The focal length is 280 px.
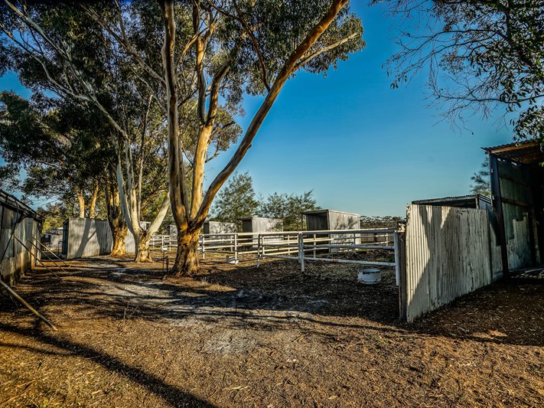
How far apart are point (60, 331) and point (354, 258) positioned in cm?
1100

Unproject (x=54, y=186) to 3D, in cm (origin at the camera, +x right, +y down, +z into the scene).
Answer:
(-1670, -136, 2211)

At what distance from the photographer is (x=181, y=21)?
35.3ft

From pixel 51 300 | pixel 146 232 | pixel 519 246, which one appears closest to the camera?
pixel 51 300

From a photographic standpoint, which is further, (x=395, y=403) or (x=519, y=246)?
(x=519, y=246)

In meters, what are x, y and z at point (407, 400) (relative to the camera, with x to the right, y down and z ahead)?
(1.14, 1.64, 2.25)

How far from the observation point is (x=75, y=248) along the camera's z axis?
17.4 meters

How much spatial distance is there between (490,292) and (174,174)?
8.87 metres

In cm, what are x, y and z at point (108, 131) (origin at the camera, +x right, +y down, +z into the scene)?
(-789, -352, 1375)

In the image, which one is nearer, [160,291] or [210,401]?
[210,401]

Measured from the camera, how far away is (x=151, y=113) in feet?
49.2

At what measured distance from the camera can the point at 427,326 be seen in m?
3.83

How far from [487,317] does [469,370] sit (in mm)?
1998

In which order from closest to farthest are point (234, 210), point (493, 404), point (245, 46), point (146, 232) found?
point (493, 404), point (245, 46), point (146, 232), point (234, 210)

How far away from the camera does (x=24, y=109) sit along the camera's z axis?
15.4m

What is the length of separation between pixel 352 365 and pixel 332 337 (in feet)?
2.50

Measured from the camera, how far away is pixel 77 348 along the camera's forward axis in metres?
3.59

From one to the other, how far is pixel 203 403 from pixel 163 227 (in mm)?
32290

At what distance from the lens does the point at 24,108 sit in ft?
50.7

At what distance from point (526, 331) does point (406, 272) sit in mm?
1718

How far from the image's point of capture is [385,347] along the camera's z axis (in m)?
3.27

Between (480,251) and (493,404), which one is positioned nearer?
(493,404)

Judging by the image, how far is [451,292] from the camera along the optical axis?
4.92m
